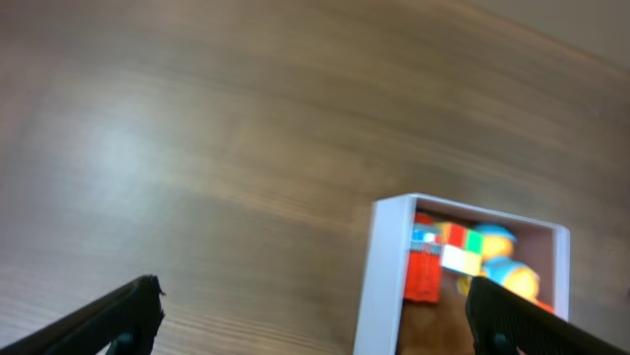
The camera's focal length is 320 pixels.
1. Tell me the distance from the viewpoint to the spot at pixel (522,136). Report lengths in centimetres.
~46.5 cm
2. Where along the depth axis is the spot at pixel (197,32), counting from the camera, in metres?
~0.389 m
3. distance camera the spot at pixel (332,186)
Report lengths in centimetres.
~39.1 cm
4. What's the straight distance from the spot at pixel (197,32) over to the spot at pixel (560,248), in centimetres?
~48.7 cm
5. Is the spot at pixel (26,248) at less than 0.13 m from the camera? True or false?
False
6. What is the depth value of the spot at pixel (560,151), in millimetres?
~475 mm
